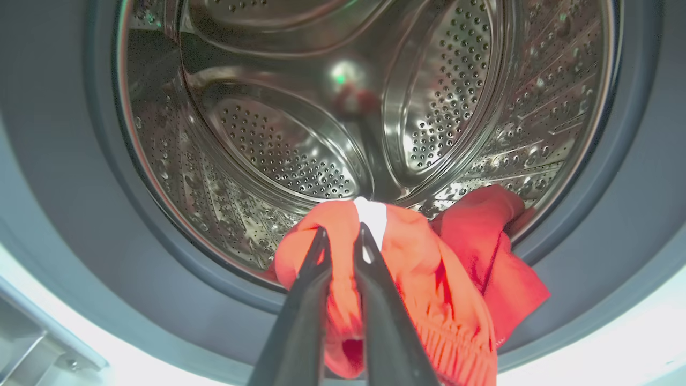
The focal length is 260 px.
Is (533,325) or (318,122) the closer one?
(533,325)

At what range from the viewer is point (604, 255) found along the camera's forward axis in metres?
0.146

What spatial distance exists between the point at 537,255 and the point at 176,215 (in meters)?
0.265

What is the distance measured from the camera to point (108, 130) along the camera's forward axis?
0.118 m

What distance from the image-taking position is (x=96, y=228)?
0.116 meters

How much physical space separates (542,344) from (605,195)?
101mm

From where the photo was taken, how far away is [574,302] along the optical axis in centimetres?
15.6

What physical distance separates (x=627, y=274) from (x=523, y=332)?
0.072 metres

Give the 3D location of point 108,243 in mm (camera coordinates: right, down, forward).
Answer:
(-116, 28, 123)

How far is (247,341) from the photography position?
0.603 feet

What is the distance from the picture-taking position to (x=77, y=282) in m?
0.107

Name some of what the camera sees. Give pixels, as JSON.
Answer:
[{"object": "steel drum", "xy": [268, 155]}, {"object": "clothes", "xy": [412, 252]}]

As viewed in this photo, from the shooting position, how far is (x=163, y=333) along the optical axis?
0.465 feet

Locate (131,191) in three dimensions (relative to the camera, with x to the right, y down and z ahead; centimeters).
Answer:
(-11.6, 0.3, 13.9)

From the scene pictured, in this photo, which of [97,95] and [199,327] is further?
[199,327]

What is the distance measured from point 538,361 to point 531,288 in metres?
0.050

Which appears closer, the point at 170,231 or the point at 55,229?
the point at 55,229

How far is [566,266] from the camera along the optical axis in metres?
0.167
